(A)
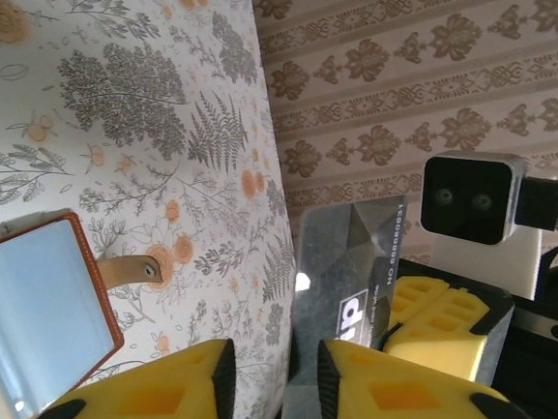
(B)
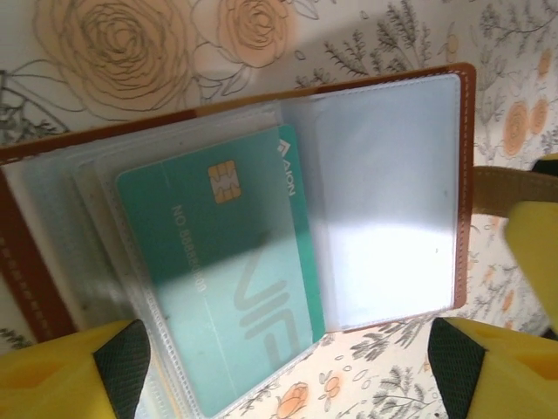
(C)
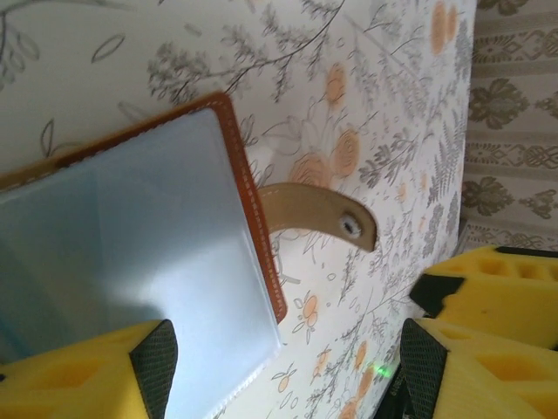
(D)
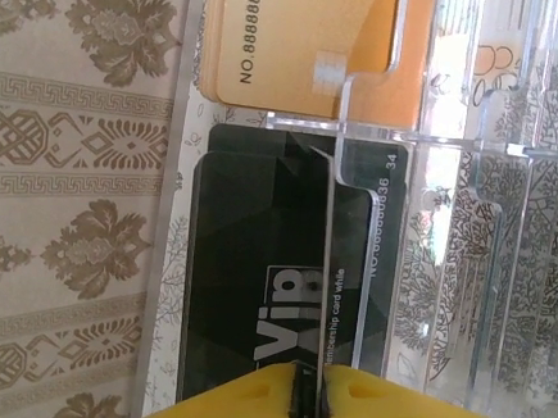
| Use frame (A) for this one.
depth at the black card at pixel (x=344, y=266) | 104 millimeters |
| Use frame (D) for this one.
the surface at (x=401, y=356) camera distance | 214 millimeters |
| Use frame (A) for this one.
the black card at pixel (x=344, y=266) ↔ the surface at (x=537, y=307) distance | 129 millimeters |
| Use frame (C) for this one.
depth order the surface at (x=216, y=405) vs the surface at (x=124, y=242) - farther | the surface at (x=216, y=405) |
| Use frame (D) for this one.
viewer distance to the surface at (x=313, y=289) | 123 millimeters |
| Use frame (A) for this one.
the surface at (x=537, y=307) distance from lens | 176 millimeters |
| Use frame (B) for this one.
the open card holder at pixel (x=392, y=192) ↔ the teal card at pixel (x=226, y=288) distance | 69 millimeters |
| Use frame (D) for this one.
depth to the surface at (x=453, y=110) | 195 millimeters |
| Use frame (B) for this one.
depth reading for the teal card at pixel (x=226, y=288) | 105 millimeters |
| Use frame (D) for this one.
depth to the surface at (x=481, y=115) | 188 millimeters |
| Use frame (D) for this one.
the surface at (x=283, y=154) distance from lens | 120 millimeters |
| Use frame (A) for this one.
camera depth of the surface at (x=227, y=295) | 427 millimeters |
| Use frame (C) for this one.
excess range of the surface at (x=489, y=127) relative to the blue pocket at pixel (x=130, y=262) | 374 millimeters |
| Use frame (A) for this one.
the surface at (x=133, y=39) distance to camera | 330 millimeters |
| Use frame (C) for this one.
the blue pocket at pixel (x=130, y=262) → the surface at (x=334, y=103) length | 126 millimeters |
